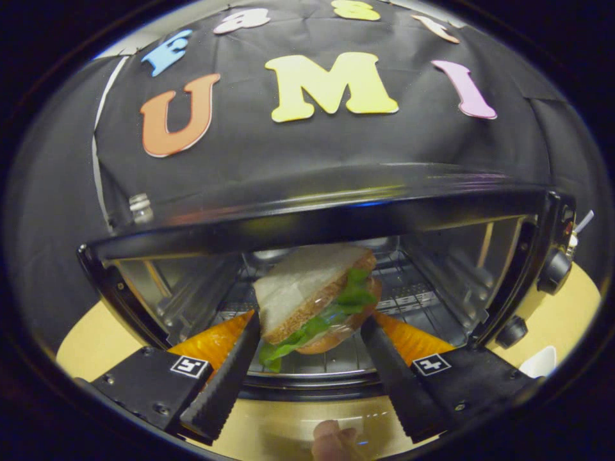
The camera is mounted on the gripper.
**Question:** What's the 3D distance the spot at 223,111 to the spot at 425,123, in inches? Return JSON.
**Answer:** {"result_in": 23.0}

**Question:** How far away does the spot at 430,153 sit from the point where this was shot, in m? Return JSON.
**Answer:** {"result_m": 0.488}

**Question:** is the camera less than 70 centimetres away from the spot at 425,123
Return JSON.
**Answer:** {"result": true}

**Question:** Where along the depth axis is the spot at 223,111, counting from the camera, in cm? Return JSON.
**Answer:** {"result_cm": 45.1}

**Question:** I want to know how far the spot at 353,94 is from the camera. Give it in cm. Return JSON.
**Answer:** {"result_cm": 45.4}

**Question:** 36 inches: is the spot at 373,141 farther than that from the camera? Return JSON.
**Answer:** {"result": false}

